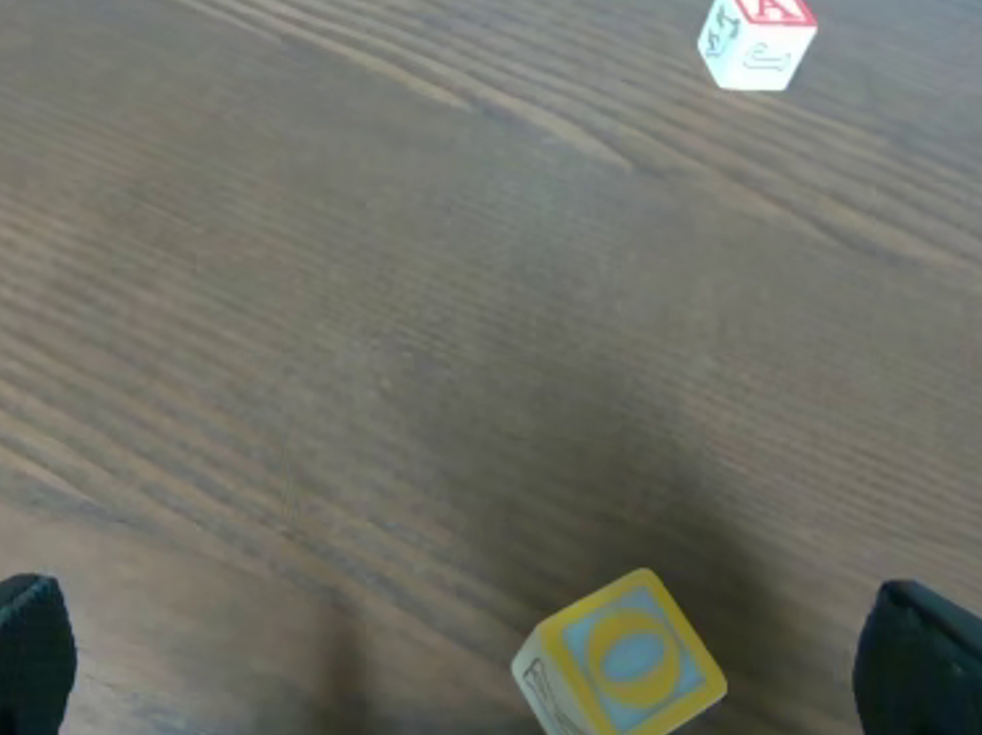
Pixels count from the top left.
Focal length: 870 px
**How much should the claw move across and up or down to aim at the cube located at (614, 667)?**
Right: 3.2 centimetres and down: 6.4 centimetres.

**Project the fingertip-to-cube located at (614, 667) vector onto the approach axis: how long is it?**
Around 5.2 centimetres.

